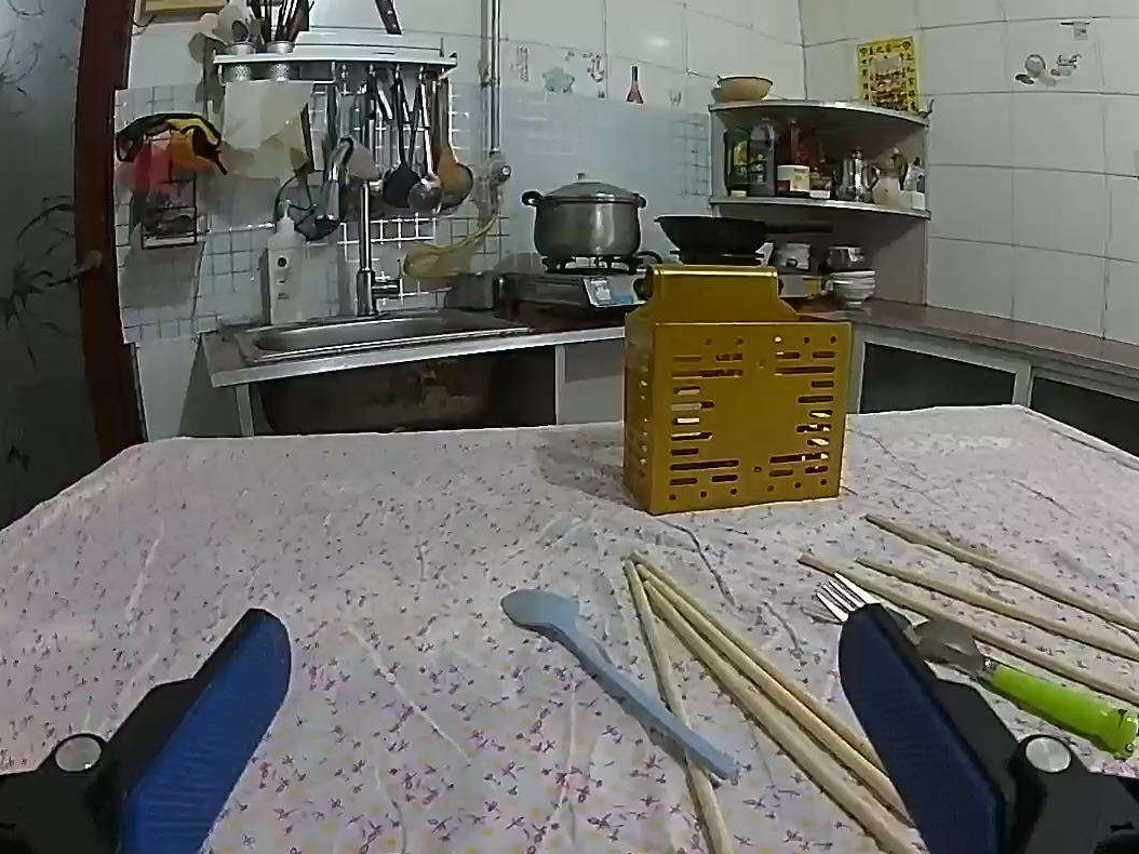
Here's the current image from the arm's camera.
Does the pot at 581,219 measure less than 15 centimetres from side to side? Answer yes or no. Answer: no
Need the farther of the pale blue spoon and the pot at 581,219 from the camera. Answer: the pot
